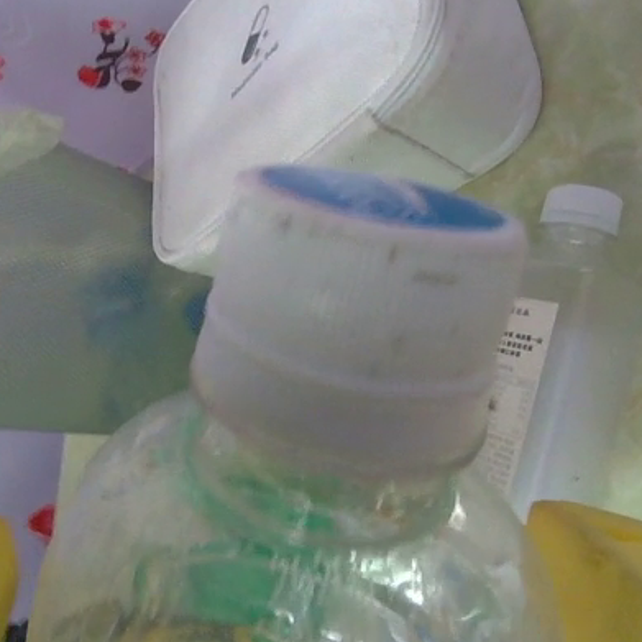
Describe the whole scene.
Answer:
A clear plastic bottle with a white cap, blue on top, fills the front of the view. Behind it are a white zippered case with a small printed logo, a greenish-grey mesh-like item, and another clear bottle with a white cap and a label. Yellow shapes show at the lower left and right edges, and the surface at the upper left is pale with red and black prints.
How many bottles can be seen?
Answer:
Two bottles
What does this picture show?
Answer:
It shows a close-up of a capped clear plastic bottle, with a white case and a second capped bottle behind it.
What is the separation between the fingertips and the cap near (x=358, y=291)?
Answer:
I'd put it at 42 mm.
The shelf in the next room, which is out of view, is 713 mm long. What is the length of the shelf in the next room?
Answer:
713 mm
